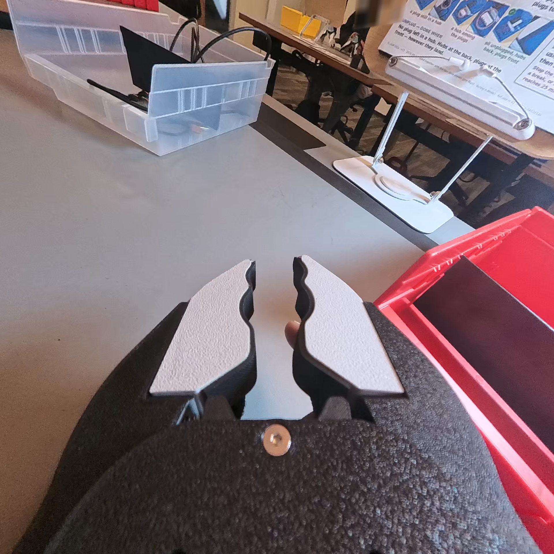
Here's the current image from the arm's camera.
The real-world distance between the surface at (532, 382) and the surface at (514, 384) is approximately 13 mm.
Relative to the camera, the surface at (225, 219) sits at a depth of 277 mm.
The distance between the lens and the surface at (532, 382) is 195 mm.
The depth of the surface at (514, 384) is 205 mm.
